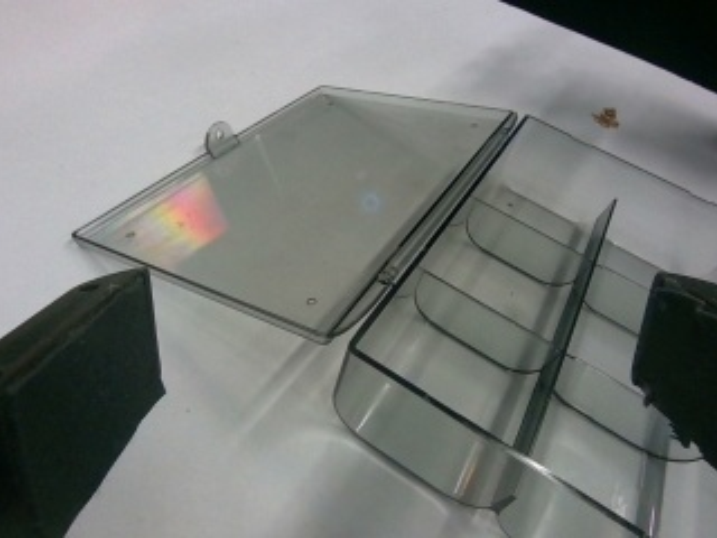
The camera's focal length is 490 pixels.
further back: the spot at pixel column 164, row 471 or the spot at pixel column 603, row 458: the spot at pixel column 603, row 458
sensor-to-spot at pixel column 229, row 115 distance: 0.27 meters
more distant of the spot at pixel column 431, row 265 / the spot at pixel column 54, row 388: the spot at pixel column 431, row 265
the spot at pixel column 68, row 75/the spot at pixel column 599, row 424 farther from lens: the spot at pixel column 68, row 75
direct distance the spot at pixel column 54, row 388–the spot at pixel column 229, row 115: 0.24 meters
